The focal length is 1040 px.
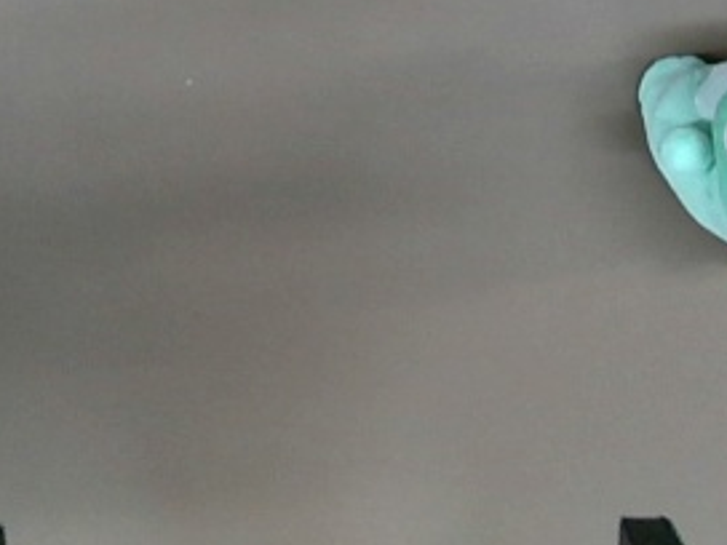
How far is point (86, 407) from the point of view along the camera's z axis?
646 mm

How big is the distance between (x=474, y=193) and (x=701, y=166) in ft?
0.471

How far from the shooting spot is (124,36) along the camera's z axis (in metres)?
0.550

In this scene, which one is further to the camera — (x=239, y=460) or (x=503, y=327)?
(x=239, y=460)

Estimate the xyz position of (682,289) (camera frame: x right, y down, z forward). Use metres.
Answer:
(0.183, 0.009, 0.591)

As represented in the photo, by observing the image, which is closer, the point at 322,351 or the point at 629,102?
the point at 629,102

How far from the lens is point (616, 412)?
2.057 feet

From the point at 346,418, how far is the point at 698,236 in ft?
0.767

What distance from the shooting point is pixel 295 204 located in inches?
22.98

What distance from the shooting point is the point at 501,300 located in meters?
0.600

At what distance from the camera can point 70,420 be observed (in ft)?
2.133

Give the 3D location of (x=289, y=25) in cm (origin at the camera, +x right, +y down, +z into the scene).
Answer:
(-3.9, -13.2, 54.2)

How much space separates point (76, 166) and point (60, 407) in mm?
157

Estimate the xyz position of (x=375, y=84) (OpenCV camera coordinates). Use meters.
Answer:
(0.007, -0.102, 0.553)

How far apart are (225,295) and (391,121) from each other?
14.3cm

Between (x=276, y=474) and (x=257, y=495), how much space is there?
20mm

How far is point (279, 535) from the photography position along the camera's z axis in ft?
2.220

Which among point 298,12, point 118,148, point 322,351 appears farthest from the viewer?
point 322,351

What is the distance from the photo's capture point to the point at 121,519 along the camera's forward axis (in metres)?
0.678

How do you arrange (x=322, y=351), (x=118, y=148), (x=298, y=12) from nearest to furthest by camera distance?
(x=298, y=12) < (x=118, y=148) < (x=322, y=351)

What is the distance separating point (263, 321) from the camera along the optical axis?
61.5 cm

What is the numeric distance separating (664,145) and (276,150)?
0.214 m

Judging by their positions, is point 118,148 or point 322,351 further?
point 322,351
